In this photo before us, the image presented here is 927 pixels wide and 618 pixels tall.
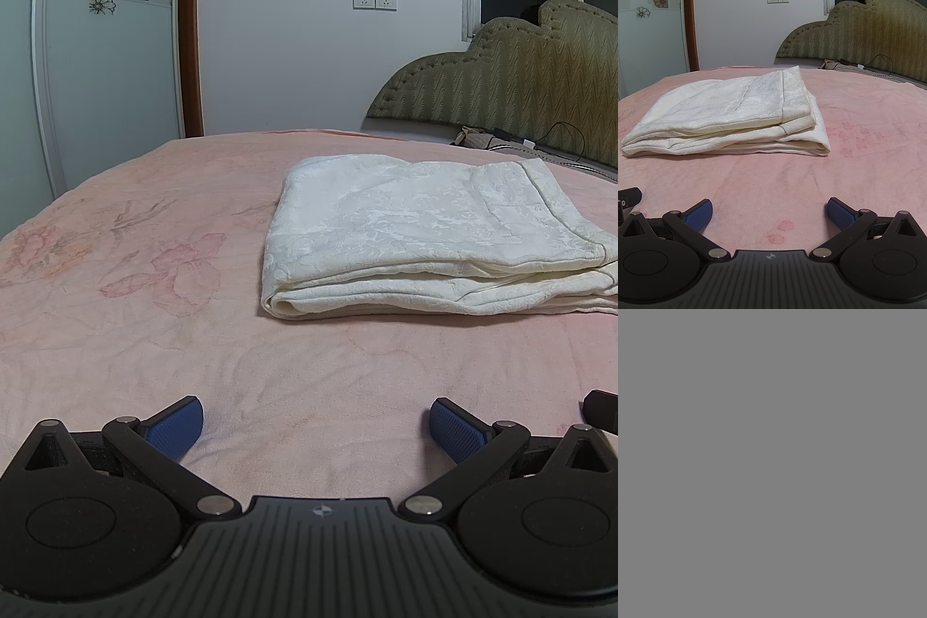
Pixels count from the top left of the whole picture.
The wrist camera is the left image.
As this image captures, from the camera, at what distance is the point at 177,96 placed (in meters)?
1.088

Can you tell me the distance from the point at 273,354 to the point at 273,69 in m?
1.462

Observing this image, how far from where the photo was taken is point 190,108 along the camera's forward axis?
1156 mm

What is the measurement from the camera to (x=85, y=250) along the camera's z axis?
0.258 metres

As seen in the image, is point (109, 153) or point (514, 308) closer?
point (514, 308)

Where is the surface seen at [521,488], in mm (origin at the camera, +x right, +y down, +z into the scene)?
(44, 37, 58)

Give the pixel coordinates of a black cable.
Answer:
[505, 135]

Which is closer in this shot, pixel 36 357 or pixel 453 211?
pixel 36 357

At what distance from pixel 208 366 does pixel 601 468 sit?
0.159 meters

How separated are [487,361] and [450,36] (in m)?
1.601

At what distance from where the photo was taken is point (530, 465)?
0.080 m

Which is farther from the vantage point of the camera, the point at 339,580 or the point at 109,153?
the point at 109,153

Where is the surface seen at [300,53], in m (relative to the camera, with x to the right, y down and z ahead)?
(-0.045, -1.048, 1.189)

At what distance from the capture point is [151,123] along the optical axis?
1.052 metres

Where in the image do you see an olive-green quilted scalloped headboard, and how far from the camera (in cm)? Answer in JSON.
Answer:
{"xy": [563, 81], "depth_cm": 102.5}

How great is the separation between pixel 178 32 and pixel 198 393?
1.416 m

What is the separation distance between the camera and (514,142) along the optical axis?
1125 millimetres

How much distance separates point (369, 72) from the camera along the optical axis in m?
1.255

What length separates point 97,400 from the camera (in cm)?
14.0
